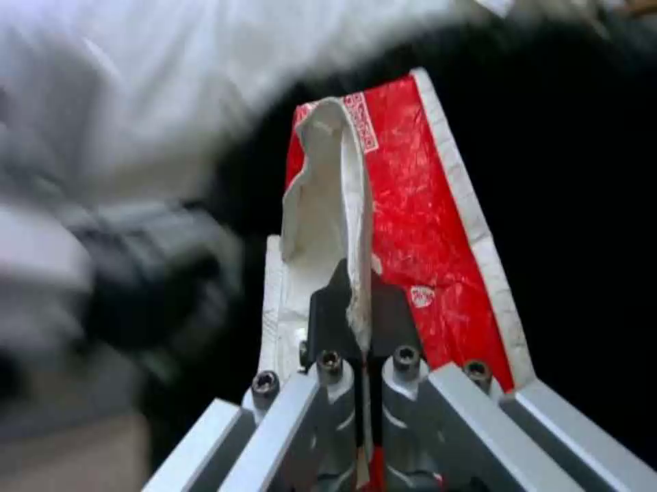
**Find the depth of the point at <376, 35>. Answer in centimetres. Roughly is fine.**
56 centimetres

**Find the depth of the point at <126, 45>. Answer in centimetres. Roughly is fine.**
44 centimetres

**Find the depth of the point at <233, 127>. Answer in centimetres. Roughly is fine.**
51 centimetres

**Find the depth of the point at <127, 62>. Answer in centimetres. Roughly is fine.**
44 centimetres

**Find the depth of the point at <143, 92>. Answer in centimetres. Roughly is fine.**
45 centimetres

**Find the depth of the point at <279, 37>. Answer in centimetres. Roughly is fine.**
51 centimetres

